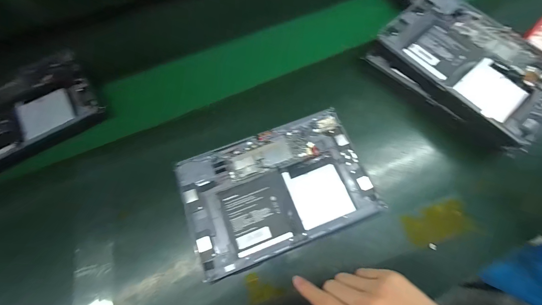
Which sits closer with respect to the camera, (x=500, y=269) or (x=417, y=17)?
(x=417, y=17)

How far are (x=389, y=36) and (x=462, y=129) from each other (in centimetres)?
18.0

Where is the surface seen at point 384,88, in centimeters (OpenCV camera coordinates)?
(18.9, -10.6, 40.1)

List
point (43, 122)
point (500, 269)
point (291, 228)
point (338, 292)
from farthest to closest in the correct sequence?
1. point (500, 269)
2. point (43, 122)
3. point (291, 228)
4. point (338, 292)

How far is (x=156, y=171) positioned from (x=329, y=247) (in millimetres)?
295

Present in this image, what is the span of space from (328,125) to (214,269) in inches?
10.23

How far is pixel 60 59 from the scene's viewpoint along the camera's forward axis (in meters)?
0.476

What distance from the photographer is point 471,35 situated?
38.3 centimetres

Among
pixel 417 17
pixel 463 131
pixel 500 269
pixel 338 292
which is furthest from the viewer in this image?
pixel 500 269

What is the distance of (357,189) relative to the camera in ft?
1.118

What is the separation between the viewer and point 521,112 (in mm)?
337

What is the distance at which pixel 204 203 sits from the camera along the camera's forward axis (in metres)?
0.336

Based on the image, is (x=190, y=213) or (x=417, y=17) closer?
(x=190, y=213)

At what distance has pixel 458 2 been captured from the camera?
412mm

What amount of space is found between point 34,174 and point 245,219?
1.170 feet

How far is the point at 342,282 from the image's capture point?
26.0 cm

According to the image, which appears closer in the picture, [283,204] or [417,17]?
[283,204]

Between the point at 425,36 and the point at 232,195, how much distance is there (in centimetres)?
39.1

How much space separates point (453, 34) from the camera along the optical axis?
0.386m

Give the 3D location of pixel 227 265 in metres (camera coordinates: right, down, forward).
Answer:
(-0.056, 0.144, 0.307)

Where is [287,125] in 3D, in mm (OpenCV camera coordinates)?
(26, -42, 380)

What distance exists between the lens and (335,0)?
608 millimetres

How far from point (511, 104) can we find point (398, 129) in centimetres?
14.5
